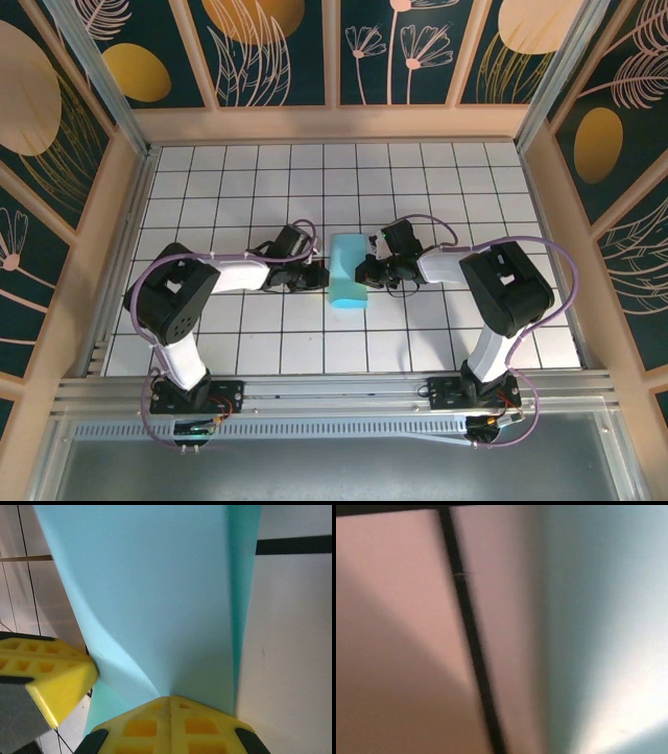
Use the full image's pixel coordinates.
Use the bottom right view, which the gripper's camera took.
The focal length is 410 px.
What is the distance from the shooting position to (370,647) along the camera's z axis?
7.1cm

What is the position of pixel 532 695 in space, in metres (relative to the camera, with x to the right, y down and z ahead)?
(0.007, 0.014, 0.086)

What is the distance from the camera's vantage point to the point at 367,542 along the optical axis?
7.1 centimetres

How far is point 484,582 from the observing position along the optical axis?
80 millimetres

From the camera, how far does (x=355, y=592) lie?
70 millimetres

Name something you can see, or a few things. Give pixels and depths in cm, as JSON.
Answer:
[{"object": "sheet", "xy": [667, 595], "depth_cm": 10.2}]

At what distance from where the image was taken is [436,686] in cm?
7.6

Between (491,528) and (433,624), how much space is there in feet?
0.070

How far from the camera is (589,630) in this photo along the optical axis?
91 mm

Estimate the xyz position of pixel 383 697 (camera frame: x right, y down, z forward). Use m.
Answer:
(-0.020, 0.012, 0.072)

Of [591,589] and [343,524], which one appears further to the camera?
[591,589]

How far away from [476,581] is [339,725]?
0.034 m

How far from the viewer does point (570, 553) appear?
0.088 m

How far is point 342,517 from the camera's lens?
69 mm

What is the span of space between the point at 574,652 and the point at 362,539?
4.7 cm
